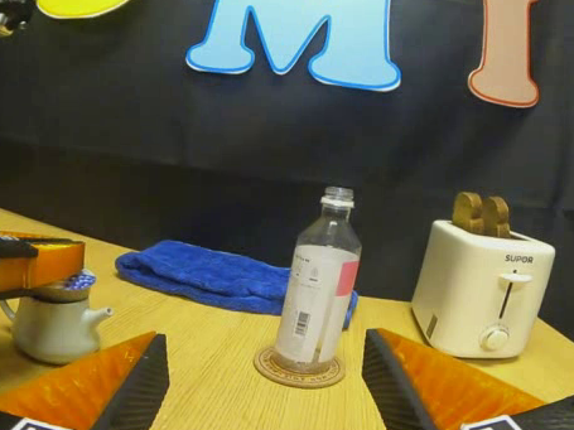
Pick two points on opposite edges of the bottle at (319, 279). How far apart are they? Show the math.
Actual span ≈ 5.3 cm
Edges: (290, 273), (352, 287)
Apparent span = √((352 - 290)² + (287 - 273)²) = 64 px
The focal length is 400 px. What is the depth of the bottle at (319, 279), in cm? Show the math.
Depth = focal length · actual span / apparent span = 400 · 5.3 / 64 = 33.1 cm
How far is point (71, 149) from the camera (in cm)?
67.3
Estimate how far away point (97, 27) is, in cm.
67.1
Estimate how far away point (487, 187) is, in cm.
59.0
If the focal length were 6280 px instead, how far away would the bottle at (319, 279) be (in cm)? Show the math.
Depth = focal length · actual span / apparent span = 6280 · 5.3 / 64 = 520.1 cm
